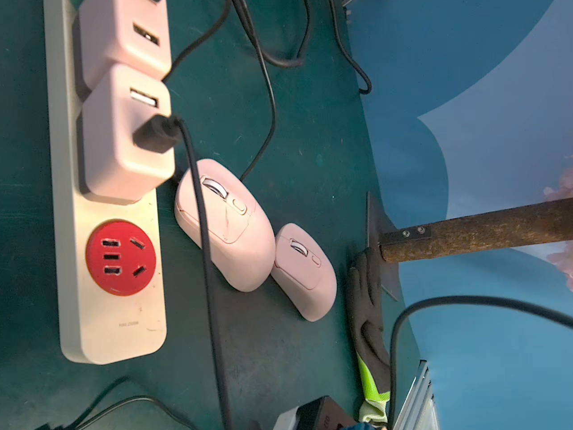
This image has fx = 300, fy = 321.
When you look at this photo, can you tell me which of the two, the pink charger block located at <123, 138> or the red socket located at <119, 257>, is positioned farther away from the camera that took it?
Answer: red socket
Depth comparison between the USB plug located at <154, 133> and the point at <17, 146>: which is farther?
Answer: point at <17, 146>
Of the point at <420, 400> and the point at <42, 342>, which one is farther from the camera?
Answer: point at <420, 400>
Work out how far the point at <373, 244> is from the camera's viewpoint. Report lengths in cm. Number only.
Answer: 50.7
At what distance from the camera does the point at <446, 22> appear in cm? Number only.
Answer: 56.8
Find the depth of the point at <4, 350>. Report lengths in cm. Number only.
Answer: 11.1
